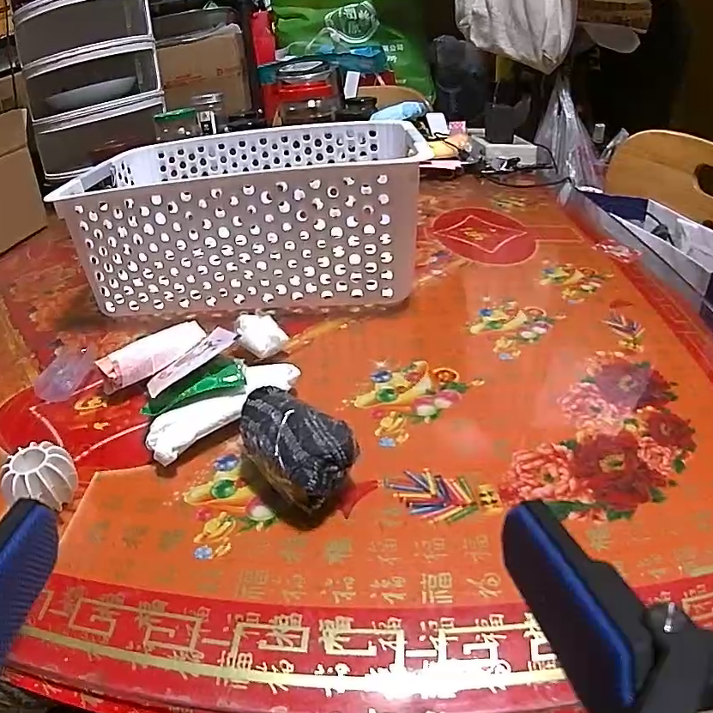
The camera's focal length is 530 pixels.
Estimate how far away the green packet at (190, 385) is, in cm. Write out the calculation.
Real size: about 5.4 cm
Endpoints: (156, 396), (244, 369)
Size in the image = sqrt((244 - 156)^2 + (396 - 369)^2) = 92 px
Depth = focal length * real size / size in the image = 530 * 5.4 / 92 = 31.1 cm
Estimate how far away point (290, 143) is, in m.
0.511
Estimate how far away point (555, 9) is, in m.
0.702
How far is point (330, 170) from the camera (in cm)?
33.2
